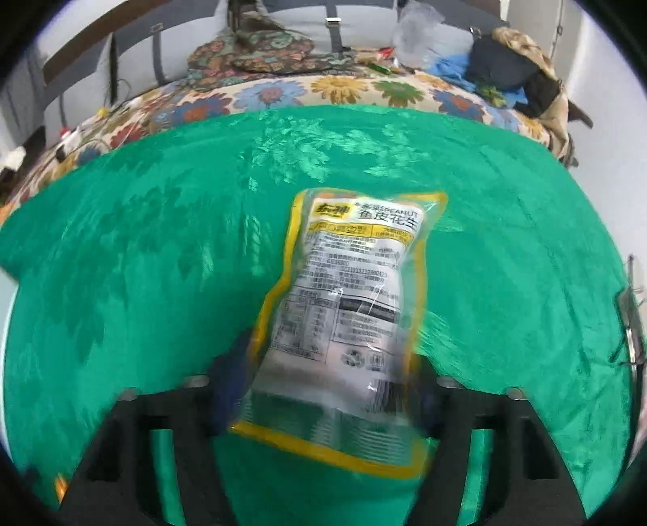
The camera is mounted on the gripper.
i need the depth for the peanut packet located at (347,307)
0.113 meters.
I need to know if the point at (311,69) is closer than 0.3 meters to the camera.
No.
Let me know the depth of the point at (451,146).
0.233 meters.
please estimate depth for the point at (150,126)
0.460 meters.
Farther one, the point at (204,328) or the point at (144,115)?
The point at (144,115).
